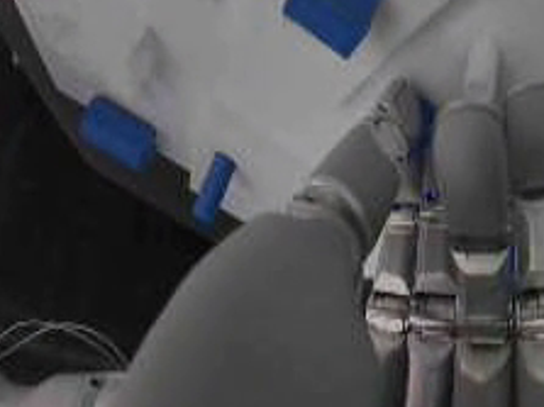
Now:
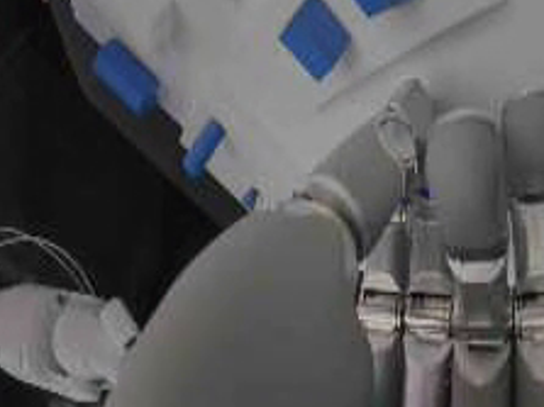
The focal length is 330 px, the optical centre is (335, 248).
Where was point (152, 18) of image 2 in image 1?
[129, 56]
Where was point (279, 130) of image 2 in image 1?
[298, 143]
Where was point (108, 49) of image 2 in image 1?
[93, 108]
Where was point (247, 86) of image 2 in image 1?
[252, 101]
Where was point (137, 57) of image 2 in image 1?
[124, 107]
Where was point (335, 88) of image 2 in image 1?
[367, 67]
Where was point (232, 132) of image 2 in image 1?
[243, 161]
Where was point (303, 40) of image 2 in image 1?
[319, 6]
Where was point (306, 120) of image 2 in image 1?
[330, 121]
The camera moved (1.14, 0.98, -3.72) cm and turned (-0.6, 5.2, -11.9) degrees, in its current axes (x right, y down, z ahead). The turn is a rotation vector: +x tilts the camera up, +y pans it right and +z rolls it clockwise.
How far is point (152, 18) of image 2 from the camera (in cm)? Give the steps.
Same point in image 1: (129, 56)
Lens distortion: too large to triangulate
Estimated depth ≈ 16.4 cm
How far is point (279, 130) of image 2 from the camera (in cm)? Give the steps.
Same point in image 1: (298, 143)
Lens distortion: too large to triangulate
Estimated depth ≈ 21.4 cm
